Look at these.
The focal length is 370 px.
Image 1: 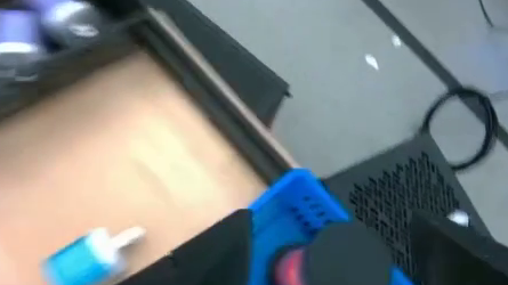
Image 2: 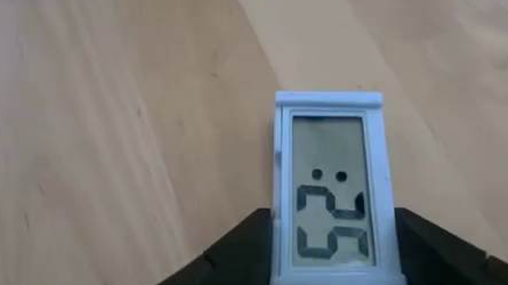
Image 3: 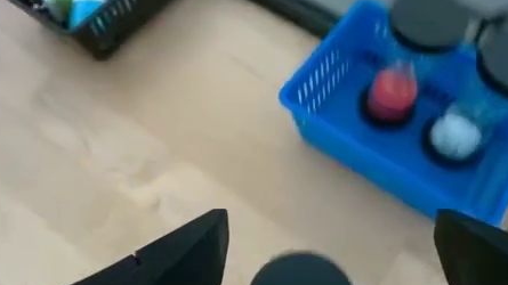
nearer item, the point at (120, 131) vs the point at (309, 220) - the point at (309, 220)
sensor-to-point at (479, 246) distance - 78 mm
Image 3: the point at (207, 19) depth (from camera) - 351 mm
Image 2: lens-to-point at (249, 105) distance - 132 mm
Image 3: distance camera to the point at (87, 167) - 294 mm
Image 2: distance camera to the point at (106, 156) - 120 mm
